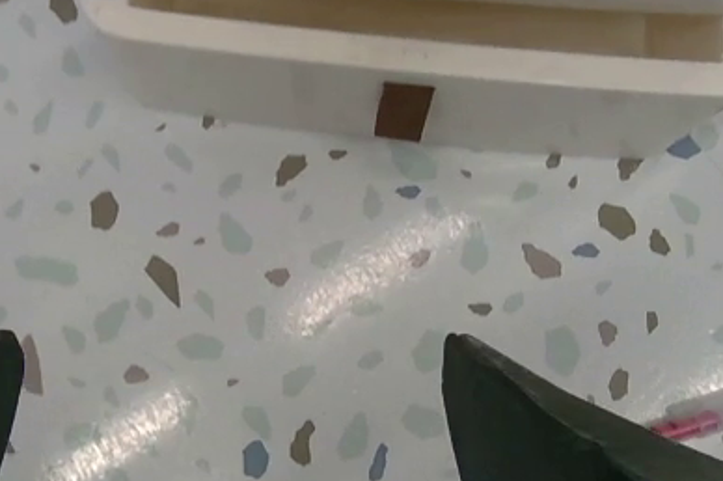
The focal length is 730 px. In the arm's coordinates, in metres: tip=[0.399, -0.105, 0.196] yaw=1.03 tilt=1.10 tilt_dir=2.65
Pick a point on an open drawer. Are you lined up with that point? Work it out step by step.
Open drawer: pixel (425, 71)
Spot straight below the gripper: (282, 384)
Offset right in the picture ≈ 0.059 m
Offset up in the picture ≈ 0.113 m
Picture right, in the arm's axes = (cos(yaw), sin(yaw)) = (cos(1.03), sin(1.03)) = (0.515, 0.857)
Picture up, in the arm's axes = (-sin(yaw), cos(yaw)) = (-0.857, 0.515)
Move = offset right × picture right + offset up × picture up = 0.059 × (0.515, 0.857) + 0.113 × (-0.857, 0.515) = (-0.066, 0.109) m
New position = tip + move = (0.399, -0.105) + (-0.066, 0.109) = (0.333, 0.004) m
Distance to move = √((-0.066)² + 0.109²) = 0.127 m
Lined up (within 0.02 m)? 0.127 ≥ 0.02, so no
